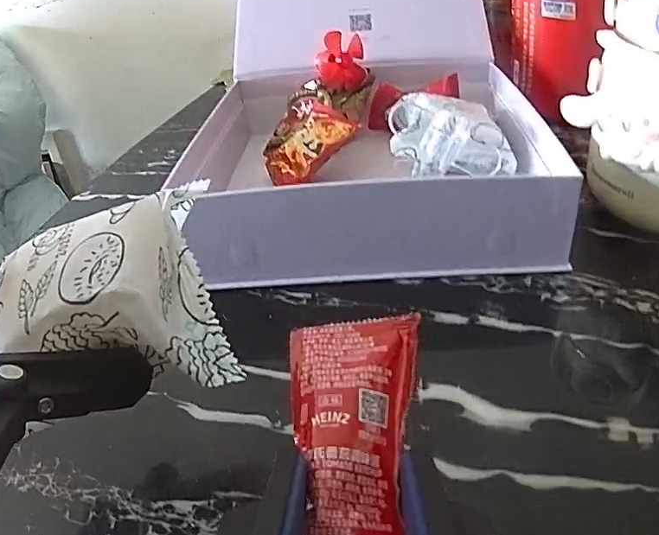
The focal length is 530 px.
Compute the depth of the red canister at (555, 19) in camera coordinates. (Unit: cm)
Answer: Depth: 39.1 cm.
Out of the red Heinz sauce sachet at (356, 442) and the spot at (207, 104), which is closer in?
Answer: It's the red Heinz sauce sachet at (356, 442).
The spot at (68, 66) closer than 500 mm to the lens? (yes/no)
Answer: No
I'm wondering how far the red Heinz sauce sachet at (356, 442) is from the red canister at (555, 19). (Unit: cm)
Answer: The distance is about 41.6 cm.
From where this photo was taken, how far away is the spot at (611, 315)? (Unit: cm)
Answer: Somewhere near 24.6 cm.
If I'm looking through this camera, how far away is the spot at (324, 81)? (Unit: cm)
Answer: Its depth is about 39.7 cm.
